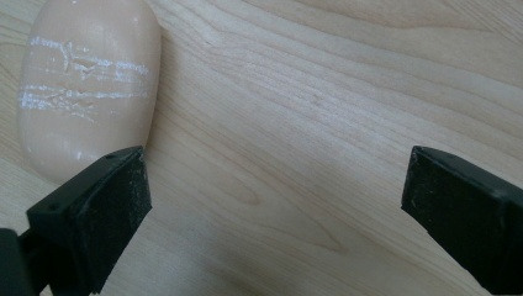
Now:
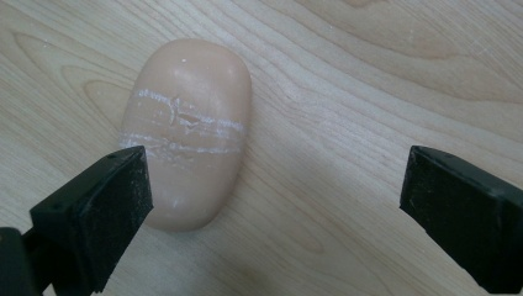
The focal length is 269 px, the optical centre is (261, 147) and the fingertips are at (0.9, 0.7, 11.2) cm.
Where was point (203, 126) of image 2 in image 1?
[100, 70]
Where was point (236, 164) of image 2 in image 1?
[145, 110]
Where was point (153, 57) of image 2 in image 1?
[46, 5]
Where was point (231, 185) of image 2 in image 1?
[144, 134]
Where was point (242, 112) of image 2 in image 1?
[145, 54]
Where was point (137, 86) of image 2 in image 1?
[30, 36]
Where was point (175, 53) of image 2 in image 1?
out of view
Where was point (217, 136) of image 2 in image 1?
[117, 79]
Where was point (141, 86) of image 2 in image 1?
[33, 35]
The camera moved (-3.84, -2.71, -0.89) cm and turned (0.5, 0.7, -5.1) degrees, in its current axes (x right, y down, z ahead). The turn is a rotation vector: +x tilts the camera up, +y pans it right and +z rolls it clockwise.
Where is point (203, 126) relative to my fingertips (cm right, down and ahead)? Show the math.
Match in image 1: (100, 70)
Lens distortion: small
Corrected for the turn = (100, 70) rotated by (-0.5, -0.7, 5.1) degrees = (103, 58)
Disparity in x = 103 - 203 = -100 px
Pixels from centre = 103 - 261 = -158 px
Depth = (focal length · move right - pixels from centre · move ahead) / disparity = (269 · (-3.84) - (-158) · (-0.89)) / (-100) = (-1032.96 - 140.62) / (-100) = -1173.58 / (-100) = 11.7 cm
Right of the camera = (x - centre x) · depth / focal length = (203 - 261) · 11.7 / 269 = -2.5 cm
Down from the camera = (y - centre y) · depth / focal length = (126 - 147) · 11.7 / 269 = -0.9 cm
From the fingertips = (right, down, depth) - fingertips = (-2.5, -0.9, 11.7) - (0.9, 0.7, 11.2) = (-3.4, -1.6, 0.5) cm
Between the fingers? maybe
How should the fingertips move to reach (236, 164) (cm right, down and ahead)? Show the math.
Match in image 1: (145, 110)
Lens distortion: small
Corrected for the turn = (145, 110) rotated by (-0.5, -0.7, 5.1) degrees = (145, 102)
Disparity in x = 145 - 236 = -91 px
Pixels from centre = 145 - 261 = -116 px
Depth = (focal length · move right - pixels from centre · move ahead) / disparity = (269 · (-3.84) - (-116) · (-0.89)) / (-91) = (-1032.96 - 103.24) / (-91) = -1136.2 / (-91) = 12.5 cm
Right of the camera = (x - centre x) · depth / focal length = (236 - 261) · 12.5 / 269 = -1.2 cm
Down from the camera = (y - centre y) · depth / focal length = (164 - 147) · 12.5 / 269 = 0.8 cm
From the fingertips = (right, down, depth) - fingertips = (-1.2, 0.8, 12.5) - (0.9, 0.7, 11.2) = (-2.1, 0.1, 1.3) cm
Between the fingers? maybe
